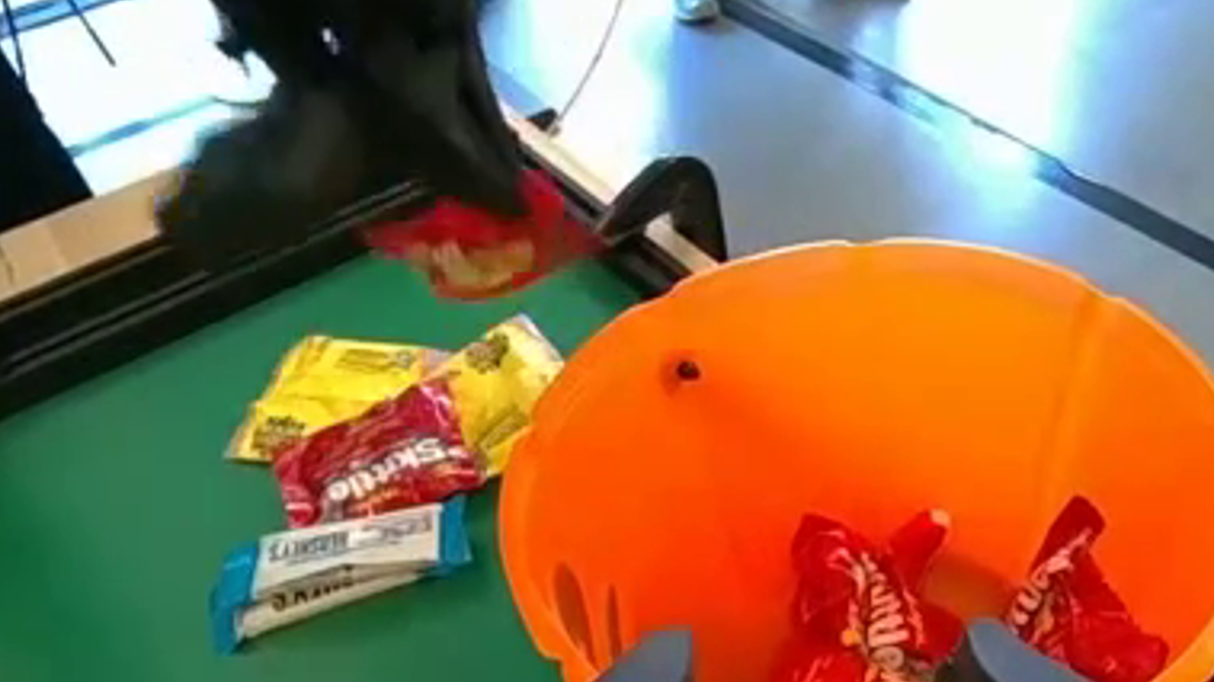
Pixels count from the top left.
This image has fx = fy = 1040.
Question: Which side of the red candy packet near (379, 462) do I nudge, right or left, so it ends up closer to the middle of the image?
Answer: Left.

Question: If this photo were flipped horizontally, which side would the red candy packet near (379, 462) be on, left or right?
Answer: Right.

